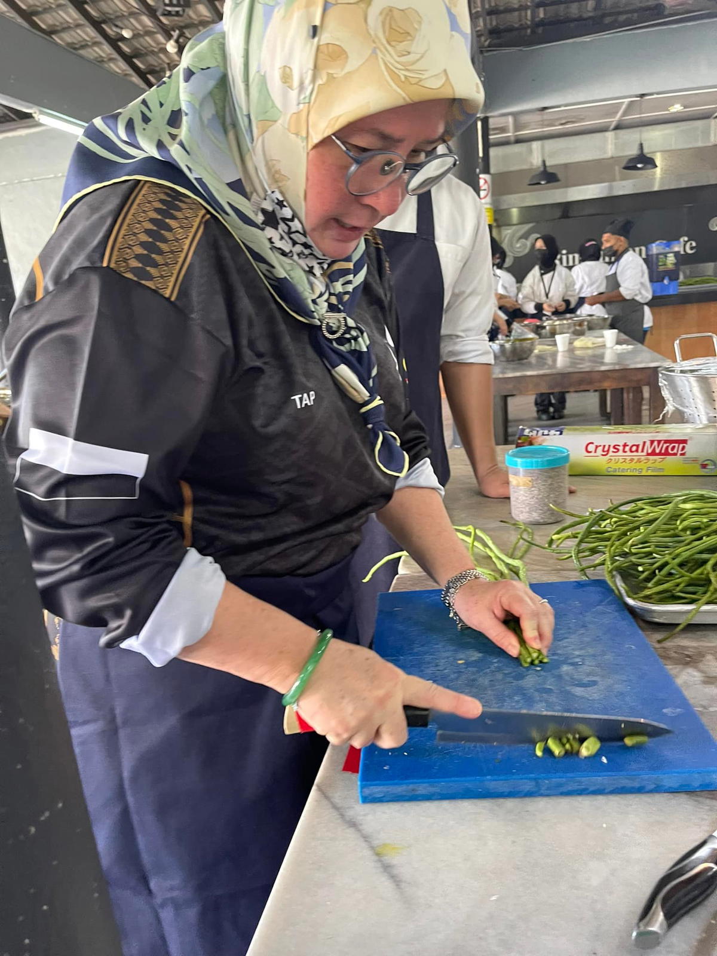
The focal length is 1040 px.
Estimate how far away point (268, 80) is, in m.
0.916
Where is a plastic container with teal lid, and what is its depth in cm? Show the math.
Pixel: (538, 483)
Edge pixels: (536, 524), (539, 444)
Span in pixels = √((539 - 536)² + (524 - 444)²) = 80 px
Actual span ≈ 10.6 cm
Depth = focal length · actual span / span in pixels = 1040 · 10.6 / 80 = 137.8 cm
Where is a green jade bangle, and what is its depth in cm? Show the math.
Pixel: (308, 669)
Edge pixels: (286, 707), (330, 628)
Span in pixels = √((330 - 286)² + (707 - 628)²) = 90 px
Actual span ≈ 7.3 cm
Depth = focal length · actual span / span in pixels = 1040 · 7.3 / 90 = 84.4 cm
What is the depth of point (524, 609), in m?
0.987
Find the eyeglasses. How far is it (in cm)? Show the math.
Pixel: (394, 167)
Edge pixels: (346, 173), (455, 167)
Span in pixels = √((455 - 346)² + (173 - 167)²) = 109 px
Actual span ≈ 9.8 cm
Depth = focal length · actual span / span in pixels = 1040 · 9.8 / 109 = 93.5 cm
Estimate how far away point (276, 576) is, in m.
1.026
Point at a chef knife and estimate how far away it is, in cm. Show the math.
Pixel: (511, 725)
Edge pixels: (284, 722), (668, 728)
Span in pixels = √((668 - 284)² + (728 - 722)²) = 384 px
Actual span ≈ 31.2 cm
Depth = focal length · actual span / span in pixels = 1040 · 31.2 / 384 = 84.5 cm
